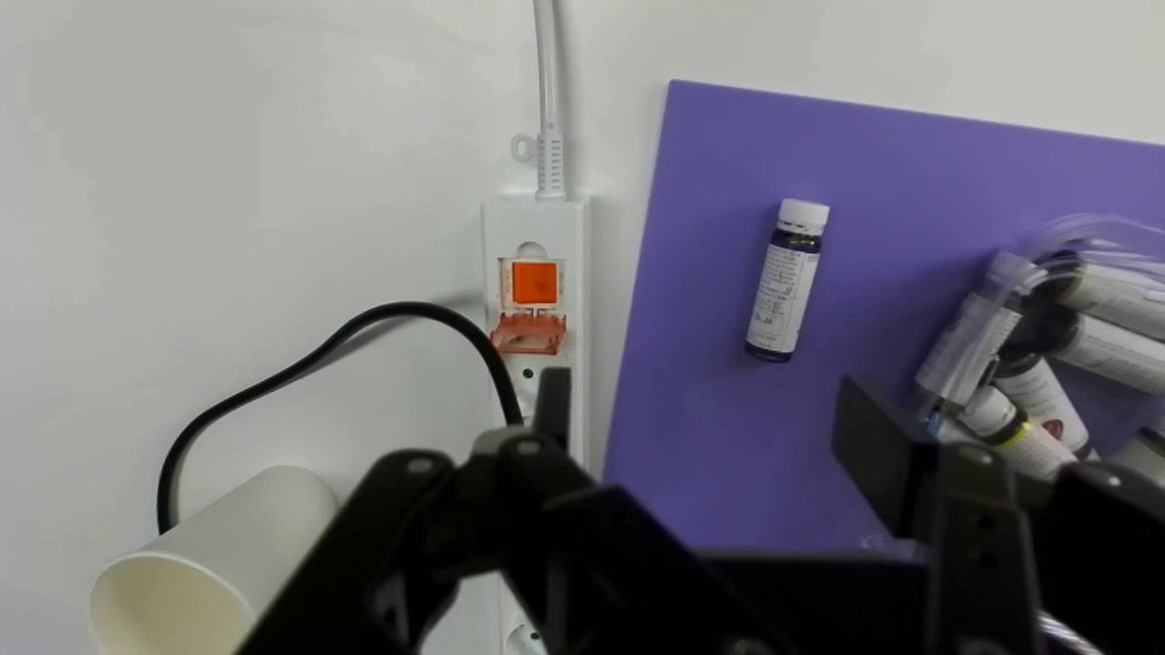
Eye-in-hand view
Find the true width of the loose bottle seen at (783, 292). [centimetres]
2.4cm

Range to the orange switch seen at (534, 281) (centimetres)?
31.9cm

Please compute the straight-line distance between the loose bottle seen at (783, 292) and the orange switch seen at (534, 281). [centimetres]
11.9cm

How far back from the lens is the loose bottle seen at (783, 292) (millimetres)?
319mm

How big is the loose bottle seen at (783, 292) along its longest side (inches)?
3.1in

